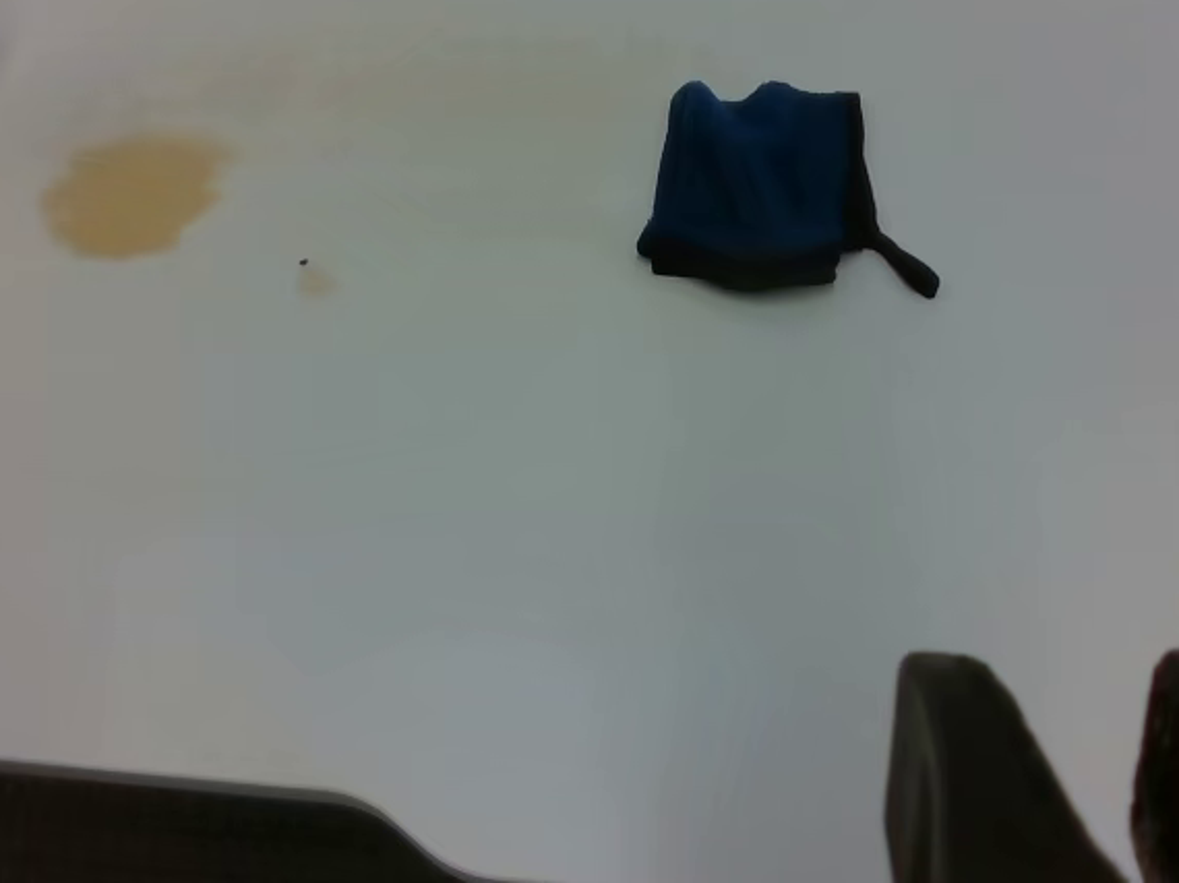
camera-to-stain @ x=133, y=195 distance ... 62.5 cm
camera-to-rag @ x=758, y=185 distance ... 59.7 cm
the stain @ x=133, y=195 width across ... 8.5 cm
